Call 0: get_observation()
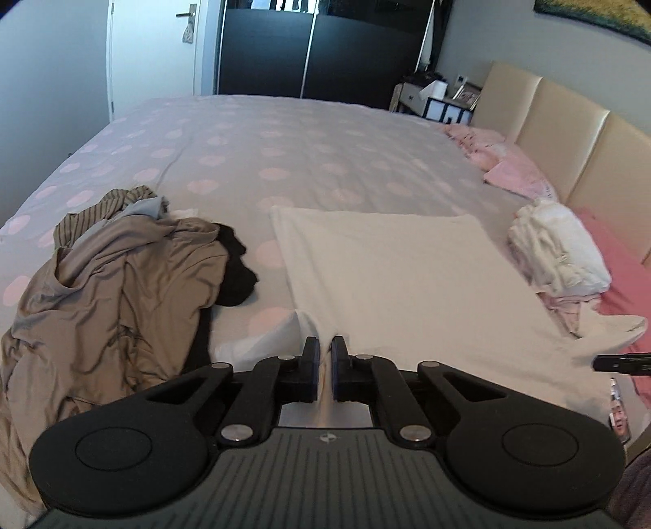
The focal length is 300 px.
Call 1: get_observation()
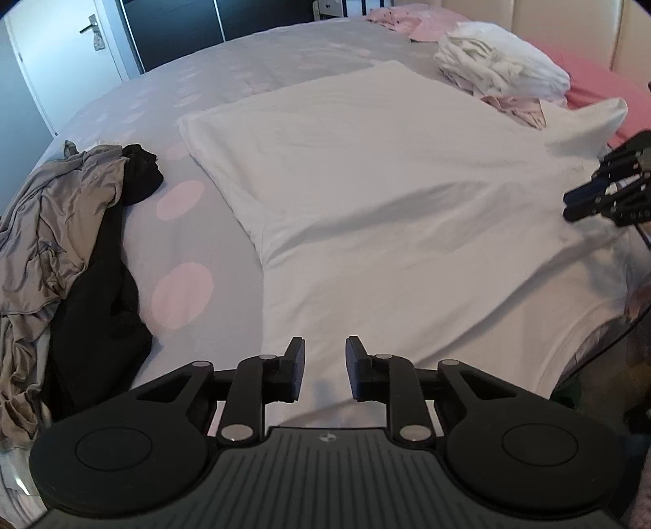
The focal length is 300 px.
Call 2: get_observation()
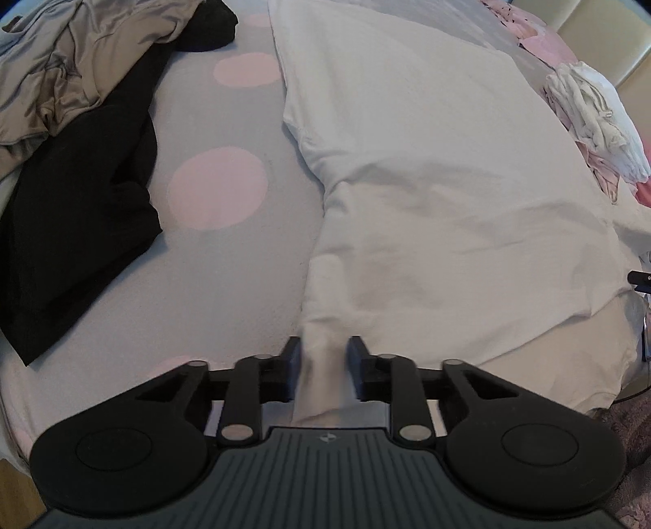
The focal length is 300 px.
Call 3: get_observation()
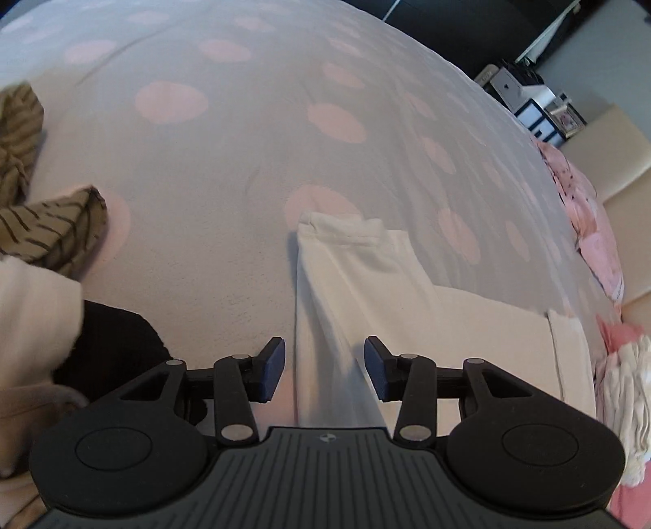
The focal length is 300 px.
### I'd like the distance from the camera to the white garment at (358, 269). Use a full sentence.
Seen from the camera, the white garment at (358, 269) lies at a depth of 21.2 cm.

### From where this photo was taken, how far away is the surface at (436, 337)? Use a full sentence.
The camera is separated from the surface at (436, 337) by 22.2 cm.

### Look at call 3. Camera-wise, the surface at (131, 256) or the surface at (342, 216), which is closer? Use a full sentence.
Out of the surface at (131, 256) and the surface at (342, 216), closest to the camera is the surface at (131, 256).

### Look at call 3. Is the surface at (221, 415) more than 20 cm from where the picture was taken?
No.

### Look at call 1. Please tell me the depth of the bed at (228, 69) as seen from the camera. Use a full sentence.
The distance from the camera to the bed at (228, 69) is 75.8 cm.

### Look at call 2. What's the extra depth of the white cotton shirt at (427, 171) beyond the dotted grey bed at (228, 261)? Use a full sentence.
Behind the dotted grey bed at (228, 261), at a greater camera distance, sits the white cotton shirt at (427, 171), by 3.6 cm.

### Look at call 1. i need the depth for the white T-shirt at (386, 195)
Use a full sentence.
Along the camera's viewing axis, the white T-shirt at (386, 195) is 29.3 cm out.

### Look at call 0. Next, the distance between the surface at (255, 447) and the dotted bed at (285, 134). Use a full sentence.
The Euclidean distance from the surface at (255, 447) to the dotted bed at (285, 134) measures 102.4 cm.

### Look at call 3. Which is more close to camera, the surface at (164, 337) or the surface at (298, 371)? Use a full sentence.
For the surface at (164, 337) versus the surface at (298, 371), closer to the camera is the surface at (164, 337).

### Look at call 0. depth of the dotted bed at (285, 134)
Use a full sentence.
The camera depth at the dotted bed at (285, 134) is 94.3 cm.

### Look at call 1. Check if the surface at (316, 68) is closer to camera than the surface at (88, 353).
No.

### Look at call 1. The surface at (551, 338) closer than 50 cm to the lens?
Yes.

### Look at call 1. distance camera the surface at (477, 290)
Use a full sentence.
The surface at (477, 290) lies at roughly 24.6 cm from the camera.

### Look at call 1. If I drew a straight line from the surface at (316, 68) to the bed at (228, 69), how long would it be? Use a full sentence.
The surface at (316, 68) and the bed at (228, 69) are 32.6 cm apart.

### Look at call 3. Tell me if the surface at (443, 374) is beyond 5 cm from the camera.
Yes.

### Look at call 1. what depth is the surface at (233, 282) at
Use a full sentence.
Seen from the camera, the surface at (233, 282) lies at a depth of 27.7 cm.

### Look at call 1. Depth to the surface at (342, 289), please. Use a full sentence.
The estimated depth of the surface at (342, 289) from the camera is 25.3 cm.

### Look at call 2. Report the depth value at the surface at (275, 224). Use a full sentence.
The camera depth at the surface at (275, 224) is 19.7 cm.

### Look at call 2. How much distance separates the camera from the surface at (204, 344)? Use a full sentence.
The depth of the surface at (204, 344) is 16.3 cm.

